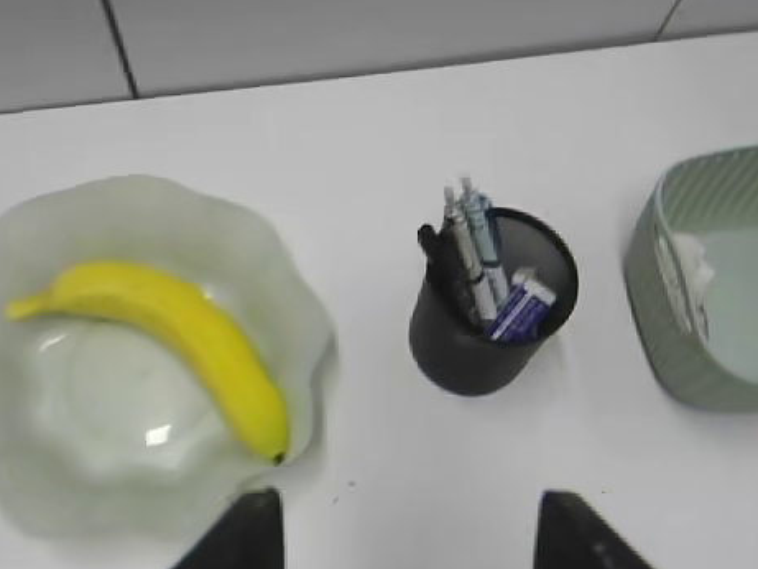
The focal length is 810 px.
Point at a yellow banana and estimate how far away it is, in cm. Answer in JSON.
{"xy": [178, 337], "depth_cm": 46.9}
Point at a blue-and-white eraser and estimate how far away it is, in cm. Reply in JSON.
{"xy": [522, 308], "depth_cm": 44.6}
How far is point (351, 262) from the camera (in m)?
0.54
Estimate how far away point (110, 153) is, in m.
0.55
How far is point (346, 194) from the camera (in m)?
0.56
